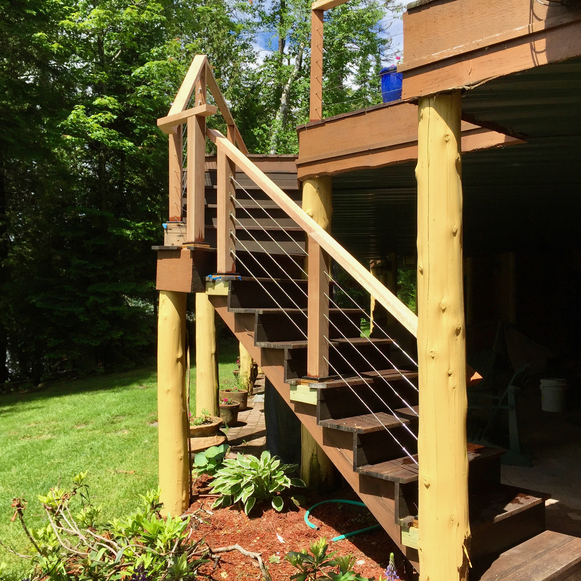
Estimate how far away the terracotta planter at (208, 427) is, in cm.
593.0
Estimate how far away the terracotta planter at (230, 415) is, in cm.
739.8
